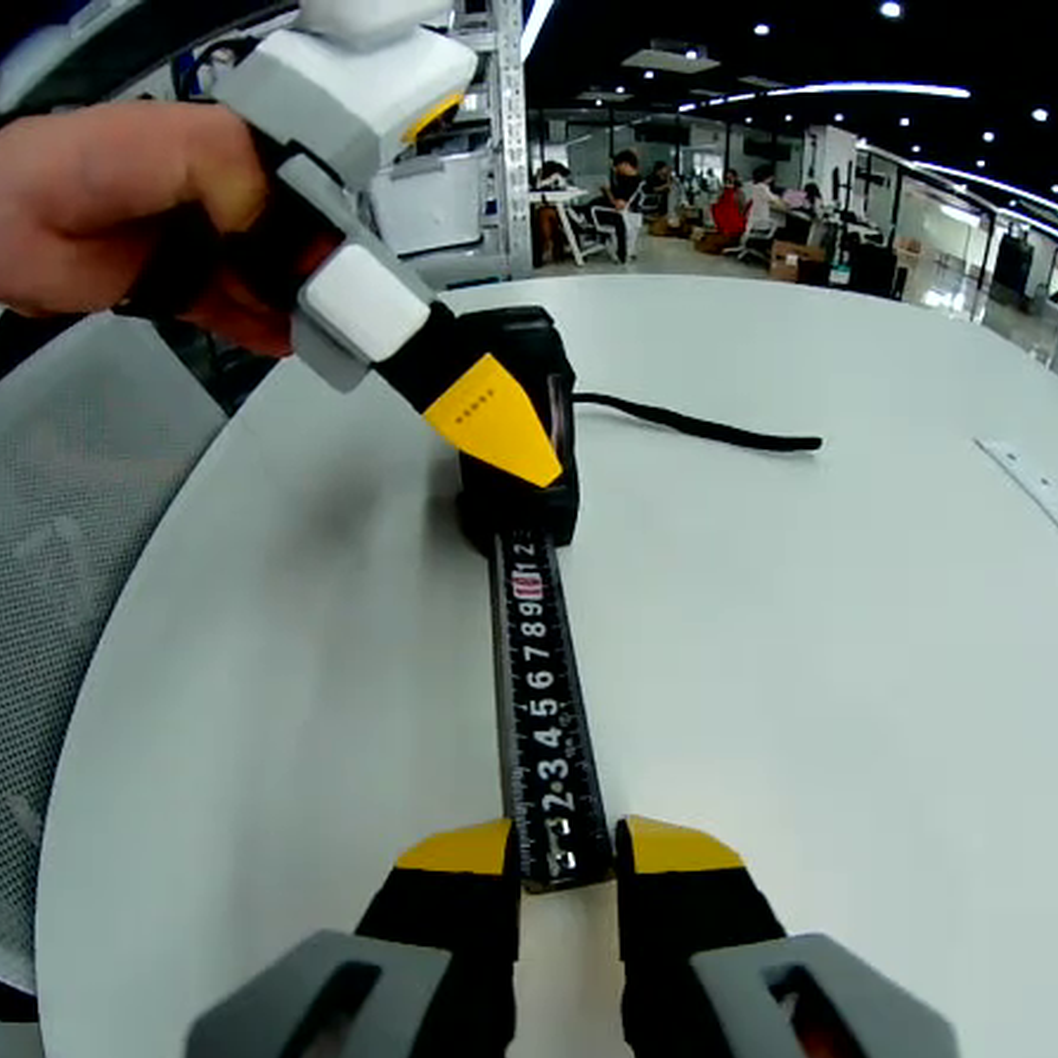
the tape measure seen at x=555, y=805 how wide
Measure in inches. Digits only. 0.9
Range to the tape measure seen at x=555, y=805, in inches? Digits only. 4.5
